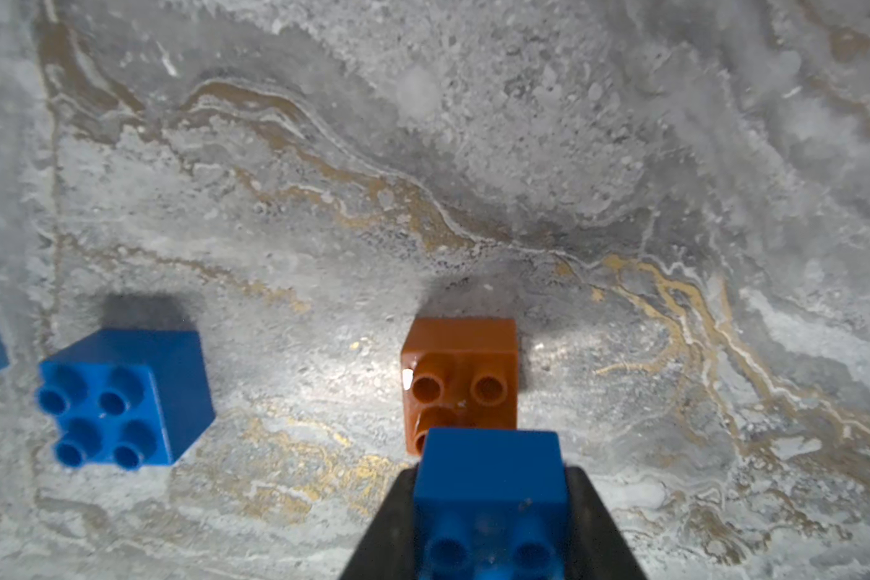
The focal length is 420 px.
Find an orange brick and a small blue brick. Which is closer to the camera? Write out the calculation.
Orange brick: at (458, 366), depth: about 11.1 cm
Small blue brick: at (487, 494), depth: about 8.0 cm
Compare the depths: 8.0 < 11.1
Answer: small blue brick
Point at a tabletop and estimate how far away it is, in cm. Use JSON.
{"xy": [561, 150], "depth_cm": 11.5}
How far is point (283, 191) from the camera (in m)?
0.119
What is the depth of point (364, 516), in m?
0.150
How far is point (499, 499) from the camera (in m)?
0.079
